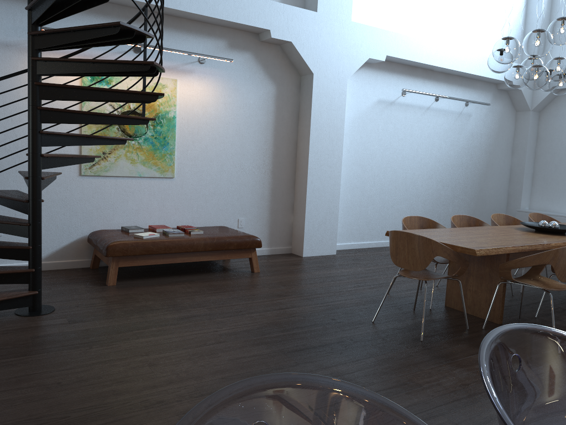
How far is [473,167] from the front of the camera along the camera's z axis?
923 centimetres

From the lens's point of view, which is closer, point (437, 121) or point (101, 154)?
point (101, 154)

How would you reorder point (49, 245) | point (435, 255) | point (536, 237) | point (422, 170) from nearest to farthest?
1. point (435, 255)
2. point (536, 237)
3. point (49, 245)
4. point (422, 170)

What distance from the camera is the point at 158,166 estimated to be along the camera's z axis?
5.98 metres

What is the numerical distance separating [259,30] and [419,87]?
3216 millimetres

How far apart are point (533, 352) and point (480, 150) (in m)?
8.86

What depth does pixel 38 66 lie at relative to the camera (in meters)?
3.83

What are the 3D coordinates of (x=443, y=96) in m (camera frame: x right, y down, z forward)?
(2.67, -1.94, 8.15)

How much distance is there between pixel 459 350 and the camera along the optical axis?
371 cm

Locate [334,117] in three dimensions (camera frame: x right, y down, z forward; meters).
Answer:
(0.73, -1.36, 6.97)

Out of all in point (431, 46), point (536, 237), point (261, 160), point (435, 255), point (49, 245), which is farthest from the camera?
point (431, 46)

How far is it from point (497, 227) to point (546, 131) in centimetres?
536

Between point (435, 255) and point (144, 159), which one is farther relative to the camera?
point (144, 159)

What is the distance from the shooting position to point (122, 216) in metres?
5.84

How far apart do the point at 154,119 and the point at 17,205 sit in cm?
136

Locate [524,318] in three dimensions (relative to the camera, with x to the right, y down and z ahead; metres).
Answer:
(2.27, 0.99, 4.60)

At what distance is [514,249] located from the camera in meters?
4.05

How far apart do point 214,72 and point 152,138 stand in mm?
1178

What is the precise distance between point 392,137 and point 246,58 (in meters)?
2.87

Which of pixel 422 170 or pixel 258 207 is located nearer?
pixel 258 207

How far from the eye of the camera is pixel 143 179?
592 centimetres

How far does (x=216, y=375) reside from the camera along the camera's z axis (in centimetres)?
307

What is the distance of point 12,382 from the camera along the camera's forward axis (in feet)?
9.31
